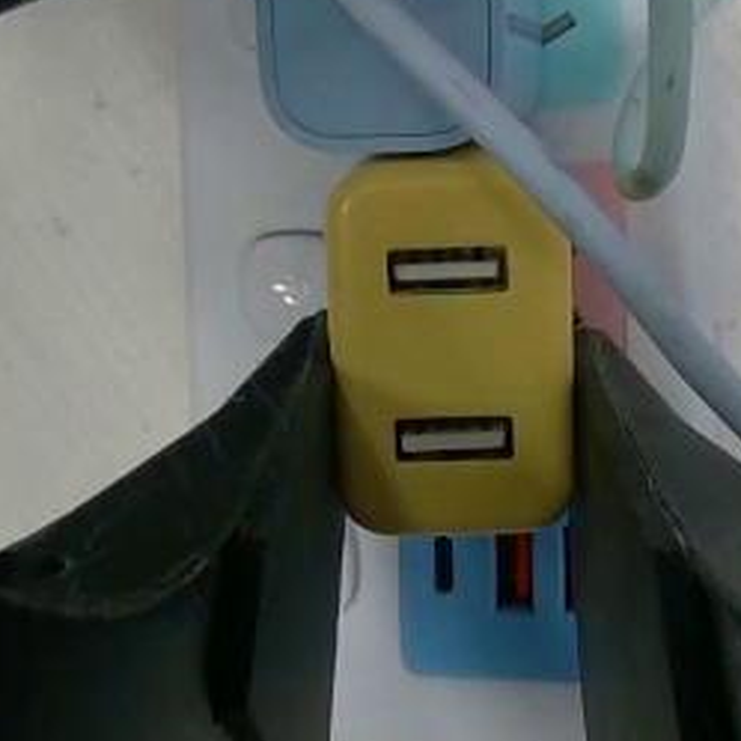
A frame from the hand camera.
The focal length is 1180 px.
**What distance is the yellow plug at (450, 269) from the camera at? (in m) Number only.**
0.128

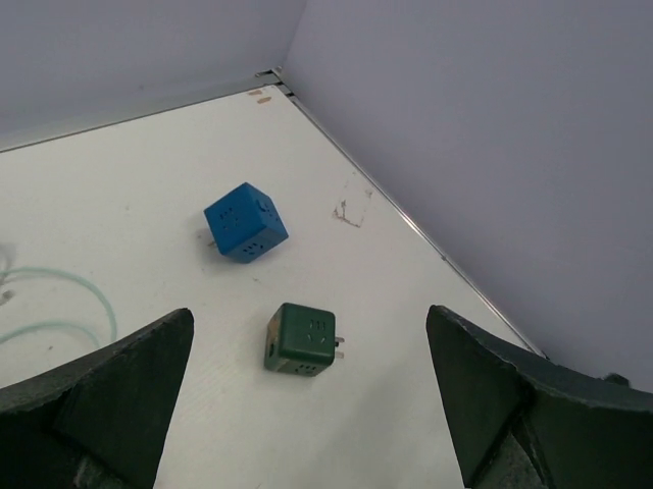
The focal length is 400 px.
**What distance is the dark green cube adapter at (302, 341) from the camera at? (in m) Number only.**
0.377

